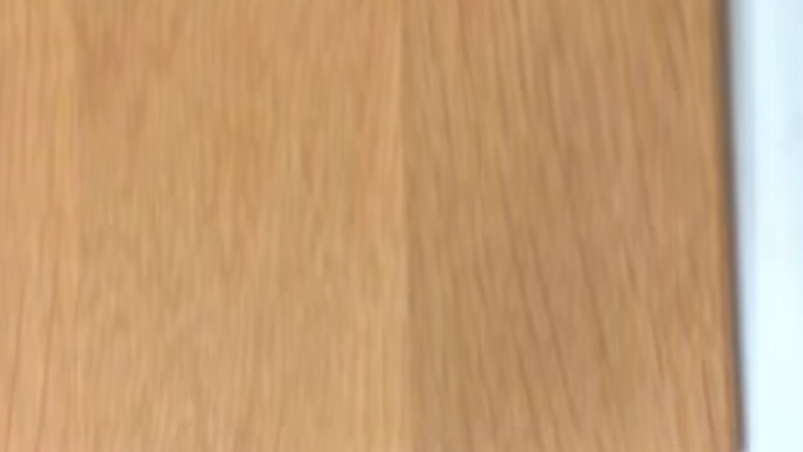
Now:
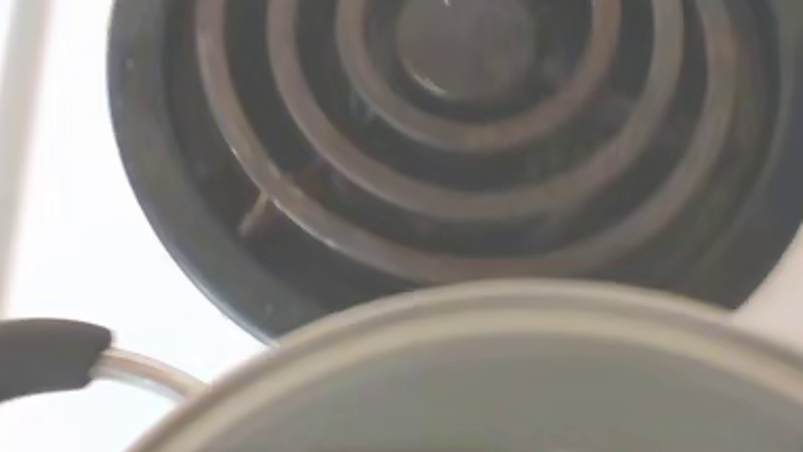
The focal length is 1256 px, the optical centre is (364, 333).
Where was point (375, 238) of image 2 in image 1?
out of view
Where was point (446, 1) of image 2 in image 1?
out of view
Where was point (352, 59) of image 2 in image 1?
out of view
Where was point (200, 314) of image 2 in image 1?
out of view
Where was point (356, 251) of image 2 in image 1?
out of view
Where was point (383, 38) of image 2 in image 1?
out of view
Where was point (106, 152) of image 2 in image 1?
out of view
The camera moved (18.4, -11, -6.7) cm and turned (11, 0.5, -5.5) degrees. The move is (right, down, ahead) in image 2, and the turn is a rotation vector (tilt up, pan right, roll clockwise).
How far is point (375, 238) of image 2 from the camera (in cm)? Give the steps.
Same point in image 1: out of view, so can't triangulate
Estimated depth ≈ 29.5 cm
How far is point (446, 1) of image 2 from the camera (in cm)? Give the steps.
Same point in image 1: out of view, so can't triangulate
Estimated depth ≈ 30.9 cm
